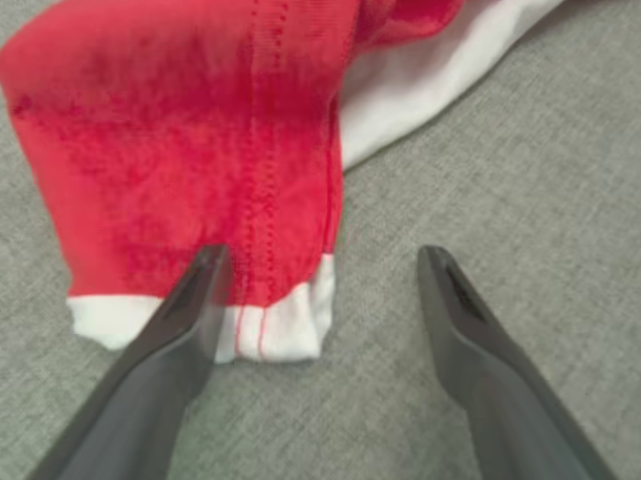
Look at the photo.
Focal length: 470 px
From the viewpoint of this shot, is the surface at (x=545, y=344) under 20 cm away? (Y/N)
Y
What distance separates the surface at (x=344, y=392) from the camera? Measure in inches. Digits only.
3.7
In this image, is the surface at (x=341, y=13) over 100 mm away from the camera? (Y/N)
N
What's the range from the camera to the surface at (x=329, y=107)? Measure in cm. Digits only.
10.1
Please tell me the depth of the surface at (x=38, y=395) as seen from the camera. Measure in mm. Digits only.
93
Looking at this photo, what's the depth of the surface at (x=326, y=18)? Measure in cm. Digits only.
8.7
